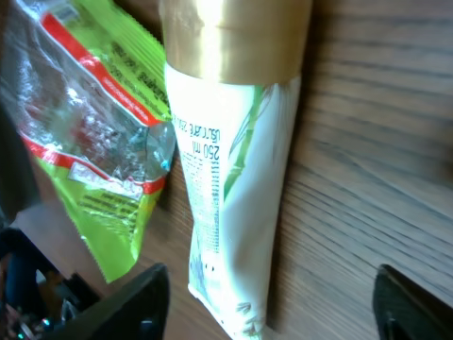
In end-effector terms, how much left/right and up/down until the tool tip points at the green packet located at (82, 89)? 0.105 metres to the left, then 0.041 metres up
Tell me the sideways distance I'd have to cover to line up with the gold cap located at (236, 39). 0.010 metres to the left
Suppose you drive the end effector forward by 0.053 metres. Would you still come up short of the gold cap located at (236, 39)? No
Give the along-axis distance from the fingertip plane to the green packet located at (82, 89). 0.099 metres
Should the arm shift up or down, in the image from its camera, to be aimed at the gold cap located at (236, 39)? Up
